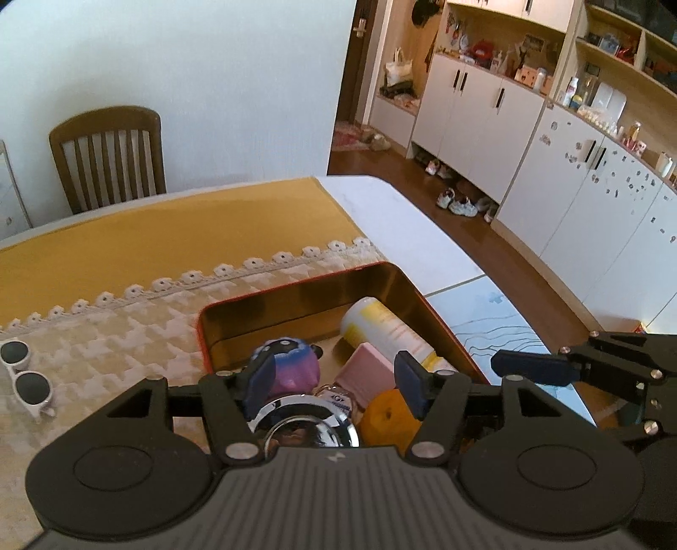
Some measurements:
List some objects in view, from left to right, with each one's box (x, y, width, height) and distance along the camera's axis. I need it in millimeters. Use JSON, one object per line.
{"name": "beige lace tablecloth", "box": [0, 238, 385, 312], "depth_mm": 226}
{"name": "brown wooden chair", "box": [49, 106, 117, 108], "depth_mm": 756}
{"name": "round silver metal object", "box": [226, 442, 33, 18], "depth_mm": 59}
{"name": "pink box", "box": [335, 343, 61, 66], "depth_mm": 232}
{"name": "orange fruit", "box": [358, 389, 63, 67], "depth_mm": 191}
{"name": "white bag", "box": [385, 48, 28, 39], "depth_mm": 2351}
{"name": "round silver metal object", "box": [411, 441, 33, 18], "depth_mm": 58}
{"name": "white cabinet", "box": [412, 54, 55, 102], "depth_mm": 1798}
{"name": "white shoe", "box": [436, 189, 18, 20], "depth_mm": 1937}
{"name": "white cabinet", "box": [438, 66, 65, 112], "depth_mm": 1650}
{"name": "white cabinet", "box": [468, 80, 76, 124], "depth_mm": 1534}
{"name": "white cabinet", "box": [497, 104, 107, 152], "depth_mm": 1290}

